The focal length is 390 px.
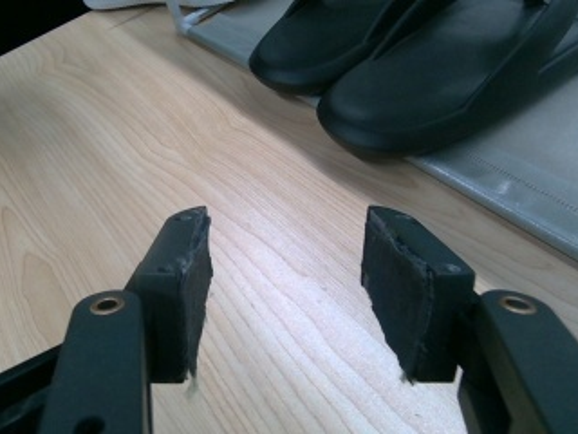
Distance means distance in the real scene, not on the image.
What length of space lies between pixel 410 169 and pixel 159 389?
0.203 m

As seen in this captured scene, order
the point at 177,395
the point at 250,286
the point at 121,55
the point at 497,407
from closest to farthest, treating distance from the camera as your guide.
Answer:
the point at 497,407, the point at 177,395, the point at 250,286, the point at 121,55

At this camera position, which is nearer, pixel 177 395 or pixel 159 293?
pixel 159 293

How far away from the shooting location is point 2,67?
42.6 cm

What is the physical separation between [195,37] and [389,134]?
259 millimetres

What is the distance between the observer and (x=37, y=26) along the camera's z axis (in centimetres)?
49.2

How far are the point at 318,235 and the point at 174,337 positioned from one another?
177 mm

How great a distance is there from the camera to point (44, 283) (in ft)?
0.801

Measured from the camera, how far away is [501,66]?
0.243m

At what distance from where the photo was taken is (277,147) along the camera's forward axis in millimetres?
294

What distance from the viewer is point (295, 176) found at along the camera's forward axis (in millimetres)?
275

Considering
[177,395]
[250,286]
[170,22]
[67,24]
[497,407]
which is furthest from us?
[67,24]

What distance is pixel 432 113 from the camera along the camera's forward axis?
0.244 meters

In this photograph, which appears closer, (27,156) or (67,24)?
(27,156)

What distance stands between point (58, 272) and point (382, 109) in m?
0.234

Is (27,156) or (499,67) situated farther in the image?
(27,156)

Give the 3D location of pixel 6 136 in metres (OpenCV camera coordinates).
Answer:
(-0.265, -0.076, 0.345)

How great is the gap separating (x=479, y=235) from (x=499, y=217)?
1.8 cm

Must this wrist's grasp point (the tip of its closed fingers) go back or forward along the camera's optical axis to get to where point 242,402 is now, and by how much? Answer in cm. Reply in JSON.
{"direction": "forward", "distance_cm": 7.9}

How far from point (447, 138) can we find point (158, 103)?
24.1 centimetres

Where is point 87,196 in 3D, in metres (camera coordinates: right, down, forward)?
(-0.153, -0.016, 0.286)

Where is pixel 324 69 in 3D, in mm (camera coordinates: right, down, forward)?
(25, -107, 287)

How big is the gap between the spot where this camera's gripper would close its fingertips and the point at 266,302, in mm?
117

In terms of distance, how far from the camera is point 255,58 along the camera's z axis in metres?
0.305

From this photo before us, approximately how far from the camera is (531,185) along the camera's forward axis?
244mm

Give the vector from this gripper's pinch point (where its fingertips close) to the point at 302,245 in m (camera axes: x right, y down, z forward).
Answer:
(0.009, 0.011, 0.129)

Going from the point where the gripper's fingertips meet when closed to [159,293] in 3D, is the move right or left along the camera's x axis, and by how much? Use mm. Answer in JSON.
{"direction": "left", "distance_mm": 23}
